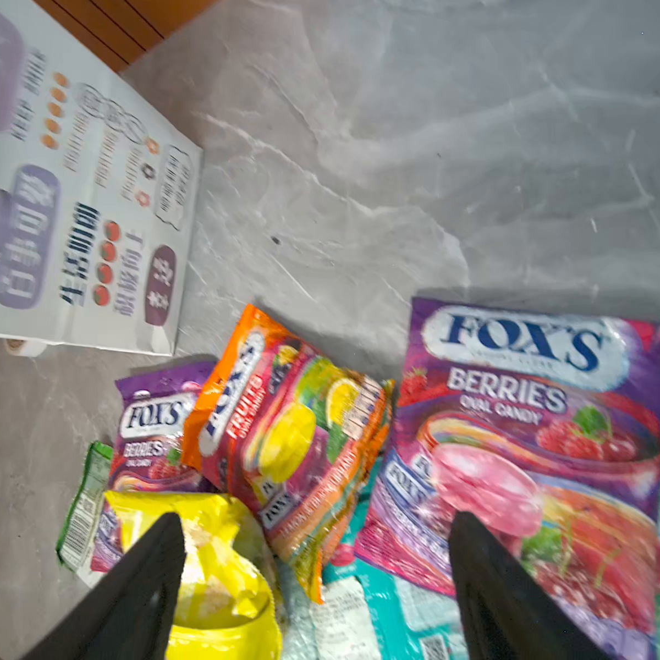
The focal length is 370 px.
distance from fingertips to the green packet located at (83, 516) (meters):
0.39
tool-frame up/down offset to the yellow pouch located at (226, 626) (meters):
0.15 down
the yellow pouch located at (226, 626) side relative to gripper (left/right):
left
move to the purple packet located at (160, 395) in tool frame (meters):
0.14 left, 0.13 down, 0.22 forward
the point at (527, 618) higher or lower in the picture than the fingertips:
lower
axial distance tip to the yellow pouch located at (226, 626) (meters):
0.05
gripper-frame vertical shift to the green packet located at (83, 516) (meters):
0.25 down
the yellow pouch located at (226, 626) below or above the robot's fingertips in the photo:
below
